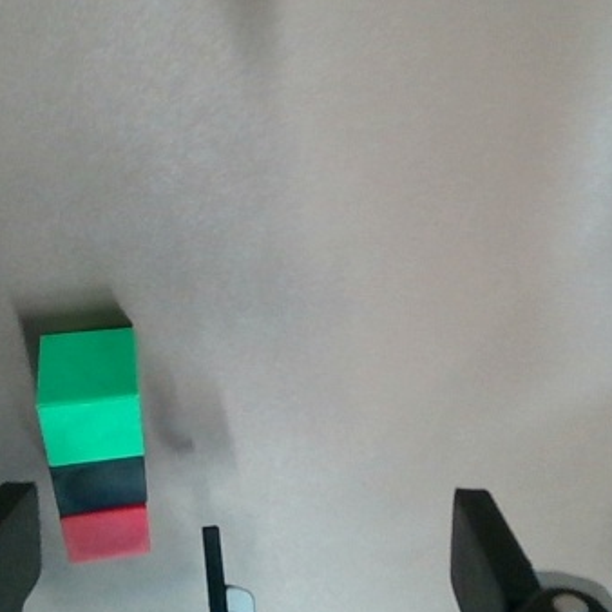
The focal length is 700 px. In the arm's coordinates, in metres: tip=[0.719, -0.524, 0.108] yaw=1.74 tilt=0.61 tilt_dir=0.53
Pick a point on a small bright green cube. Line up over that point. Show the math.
Small bright green cube: pixel (87, 368)
Going straight down, the gripper lands at: (185, 259)
Gap right in the image ~ -0.039 m
Gap up in the image ~ -0.022 m
Image right, in the arm's axes = (cos(yaw), sin(yaw)) = (cos(1.74), sin(1.74)) = (-0.168, 0.986)
Image up, in the arm's axes = (-sin(yaw), cos(yaw)) = (-0.986, -0.168)
Move = gap right * image right + gap up * image up = -0.039 * (-0.168, 0.986) + (-0.022) * (-0.986, -0.168) = (0.028, -0.035) m
New position = tip + move = (0.719, -0.524) + (0.028, -0.035) = (0.747, -0.559) m
Length of the move = sqrt(0.028**2 + (-0.035)**2) = 0.045 m
Lined up before moving (within 0.02 m)? 0.045 >= 0.02, so no
